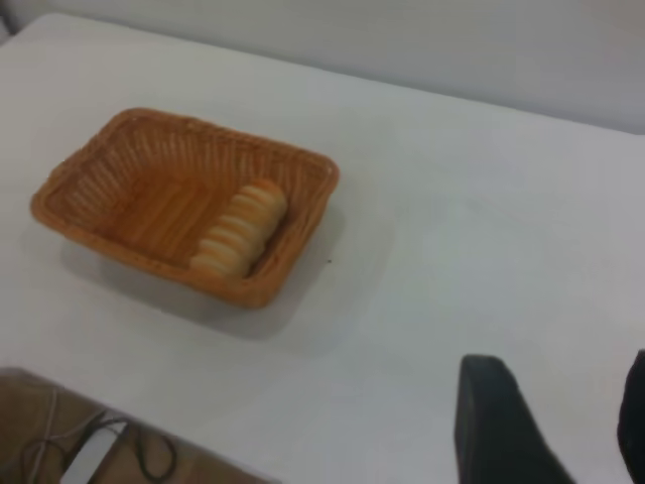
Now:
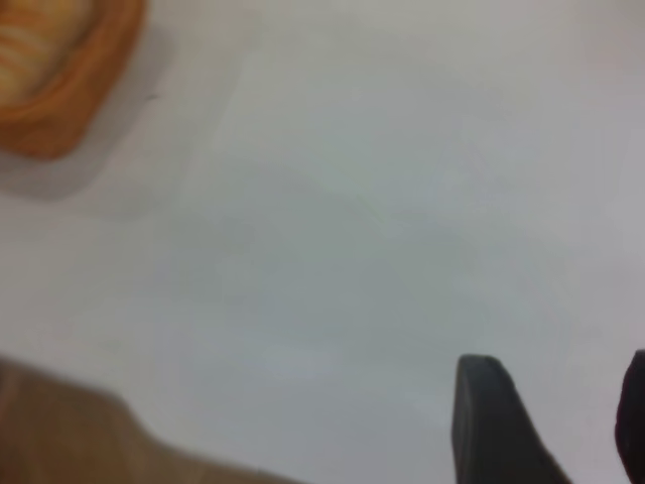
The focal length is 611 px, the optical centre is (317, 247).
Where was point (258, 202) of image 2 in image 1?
[409, 351]
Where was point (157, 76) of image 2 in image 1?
[333, 244]
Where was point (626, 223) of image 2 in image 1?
out of view
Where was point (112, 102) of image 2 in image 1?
[299, 265]
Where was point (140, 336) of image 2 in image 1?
[315, 458]
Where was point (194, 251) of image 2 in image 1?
[357, 390]
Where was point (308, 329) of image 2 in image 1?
[449, 465]
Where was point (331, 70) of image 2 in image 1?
[472, 238]
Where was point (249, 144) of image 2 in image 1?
[402, 301]
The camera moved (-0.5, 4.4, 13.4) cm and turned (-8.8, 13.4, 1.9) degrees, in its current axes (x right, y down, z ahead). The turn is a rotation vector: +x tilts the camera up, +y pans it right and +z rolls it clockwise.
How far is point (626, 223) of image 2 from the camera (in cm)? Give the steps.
Same point in image 1: out of view, so can't triangulate
Estimated depth ≈ 52.2 cm
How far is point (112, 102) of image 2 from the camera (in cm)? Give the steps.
Same point in image 1: (299, 265)
Lens distortion: small
Corrected for the turn = (299, 265) rotated by (8.8, -13.4, -1.9) degrees = (150, 172)
Disparity in y = 172 - 102 = 70 px
Pixels from centre = 172 - 247 = -75 px
Depth = (focal length · move down - pixels from centre · move ahead) / disparity = (611 · 4.4 - (-75) · 13.4) / 70 = (2688.4 - (-1005)) / 70 = 3693.4 / 70 = 52.8 cm
